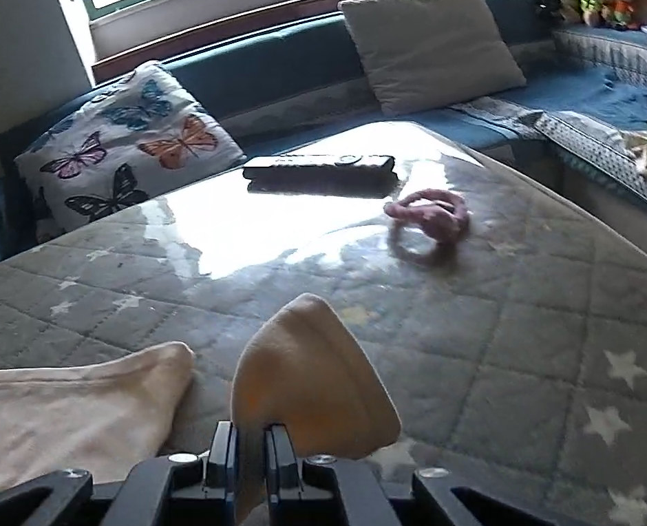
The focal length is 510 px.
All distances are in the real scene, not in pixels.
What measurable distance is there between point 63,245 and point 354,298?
36.6cm

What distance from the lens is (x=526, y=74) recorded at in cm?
182.9

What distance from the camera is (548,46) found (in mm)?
1875

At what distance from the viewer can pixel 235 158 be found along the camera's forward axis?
5.086 ft

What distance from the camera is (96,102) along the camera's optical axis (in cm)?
152.4

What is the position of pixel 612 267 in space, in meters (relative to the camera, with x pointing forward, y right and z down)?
(0.285, 0.183, -0.002)

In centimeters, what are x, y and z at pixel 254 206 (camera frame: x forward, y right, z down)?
(47.3, -6.4, -5.3)

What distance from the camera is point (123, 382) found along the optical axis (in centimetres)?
27.6

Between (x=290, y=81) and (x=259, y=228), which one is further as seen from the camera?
(x=290, y=81)

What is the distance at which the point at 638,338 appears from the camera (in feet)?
0.762

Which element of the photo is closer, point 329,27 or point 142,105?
point 142,105

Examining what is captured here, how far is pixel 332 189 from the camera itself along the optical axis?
0.468 m

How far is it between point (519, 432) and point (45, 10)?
2.006 m

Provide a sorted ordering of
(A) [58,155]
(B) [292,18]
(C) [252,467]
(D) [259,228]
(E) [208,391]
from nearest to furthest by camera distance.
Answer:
(C) [252,467] < (E) [208,391] < (D) [259,228] < (A) [58,155] < (B) [292,18]

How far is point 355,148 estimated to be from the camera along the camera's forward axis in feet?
1.774

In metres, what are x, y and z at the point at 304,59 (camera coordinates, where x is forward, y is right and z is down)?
(1.757, -0.050, -0.740)

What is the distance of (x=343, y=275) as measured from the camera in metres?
0.342

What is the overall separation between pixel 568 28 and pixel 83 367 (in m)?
2.158

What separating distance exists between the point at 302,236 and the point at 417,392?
193mm

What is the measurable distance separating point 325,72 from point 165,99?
1.968 ft

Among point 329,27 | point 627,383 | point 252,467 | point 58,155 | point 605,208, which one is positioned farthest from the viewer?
point 329,27

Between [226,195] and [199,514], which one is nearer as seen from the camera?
[199,514]

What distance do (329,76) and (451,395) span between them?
1738mm
